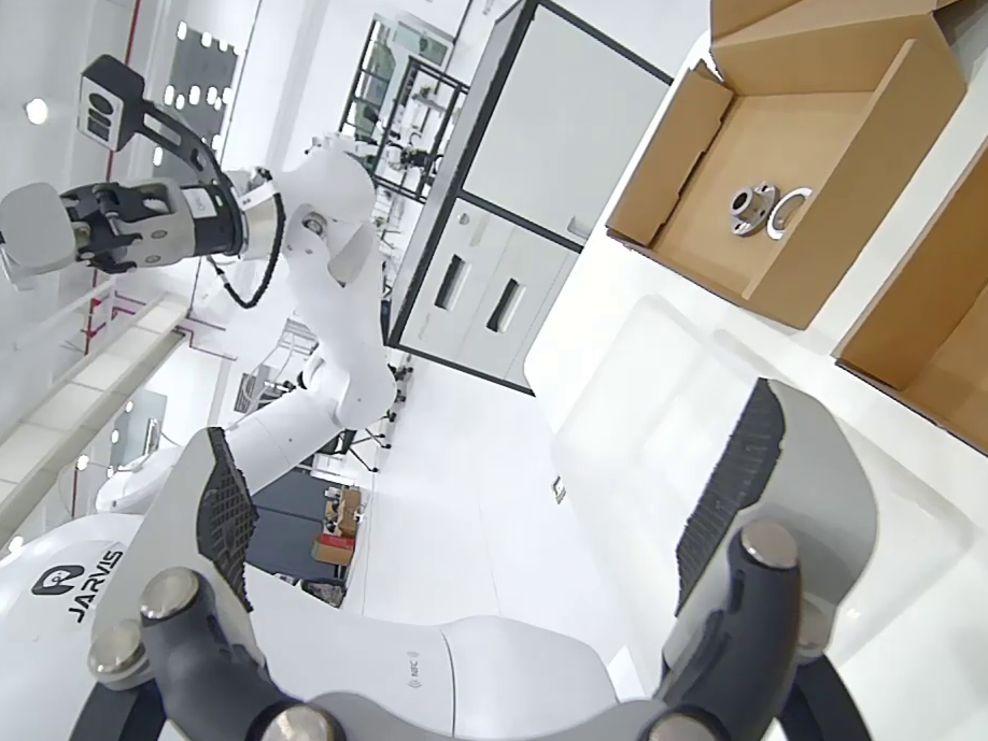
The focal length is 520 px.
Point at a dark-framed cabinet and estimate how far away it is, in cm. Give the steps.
Position in the image: (500, 205)
Edge pixels: (438, 362), (594, 28)
Size in the image = sqrt((594 - 438)^2 + (362 - 28)^2) = 369 px
True size ≈ 75.5 cm
Distance from the camera = focal length * true size / size in the image = 520 * 75.5 / 369 = 106.4 cm
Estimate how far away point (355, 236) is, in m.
0.516
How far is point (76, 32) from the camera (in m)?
4.044
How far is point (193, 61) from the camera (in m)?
5.215
